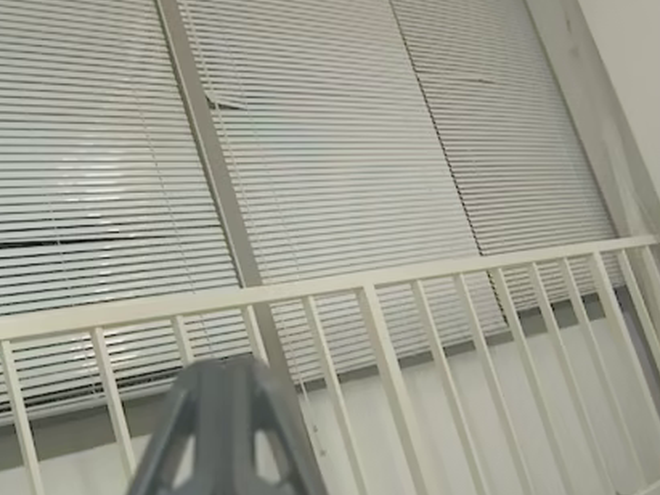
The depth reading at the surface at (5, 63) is 1.42 meters.
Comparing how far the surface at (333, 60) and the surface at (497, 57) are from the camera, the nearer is the surface at (333, 60).
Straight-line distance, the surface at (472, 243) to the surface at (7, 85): 1.19 meters.
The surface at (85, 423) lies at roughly 1.28 meters from the camera.
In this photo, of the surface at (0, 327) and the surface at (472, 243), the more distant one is the surface at (472, 243).
